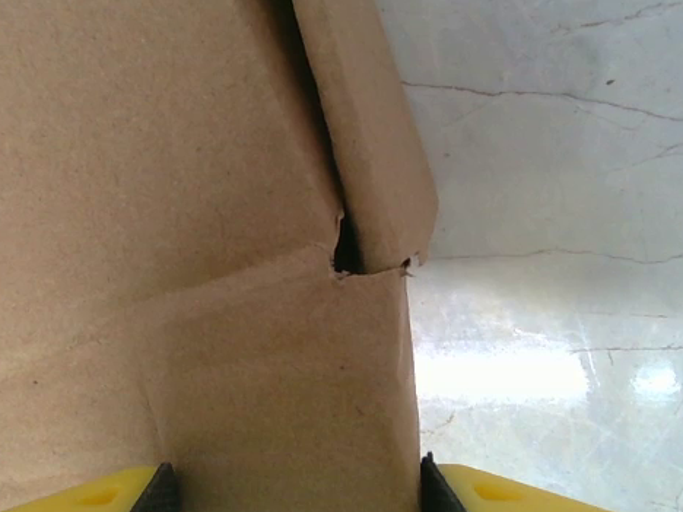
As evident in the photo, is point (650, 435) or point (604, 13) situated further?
point (650, 435)

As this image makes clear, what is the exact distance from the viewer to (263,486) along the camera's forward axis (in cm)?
9.5

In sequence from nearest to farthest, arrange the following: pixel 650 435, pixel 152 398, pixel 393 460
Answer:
1. pixel 393 460
2. pixel 152 398
3. pixel 650 435

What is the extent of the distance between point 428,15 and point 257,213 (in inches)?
2.08

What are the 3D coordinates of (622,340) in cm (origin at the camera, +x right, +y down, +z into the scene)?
(5.8, 1.8, 12.4)

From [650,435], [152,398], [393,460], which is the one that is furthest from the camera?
[650,435]

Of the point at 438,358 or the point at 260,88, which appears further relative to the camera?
the point at 438,358

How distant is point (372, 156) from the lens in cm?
9.3

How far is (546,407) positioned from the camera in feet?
0.434

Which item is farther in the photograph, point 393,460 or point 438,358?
point 438,358

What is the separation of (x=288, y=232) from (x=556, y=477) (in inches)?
3.59

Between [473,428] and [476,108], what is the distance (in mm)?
73

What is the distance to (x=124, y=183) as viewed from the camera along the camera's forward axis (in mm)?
109

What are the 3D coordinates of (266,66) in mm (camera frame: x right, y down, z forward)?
(-12, -31, 95)

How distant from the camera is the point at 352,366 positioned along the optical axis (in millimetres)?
88

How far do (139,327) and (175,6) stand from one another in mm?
61

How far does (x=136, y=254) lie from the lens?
111 millimetres

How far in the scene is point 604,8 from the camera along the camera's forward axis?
108 millimetres

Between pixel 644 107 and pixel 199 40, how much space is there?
81 mm

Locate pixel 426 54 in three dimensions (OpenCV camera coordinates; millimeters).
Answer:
(17, -40, 117)

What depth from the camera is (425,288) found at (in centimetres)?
13.1

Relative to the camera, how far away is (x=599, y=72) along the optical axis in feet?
0.364

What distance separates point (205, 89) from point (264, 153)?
0.016m
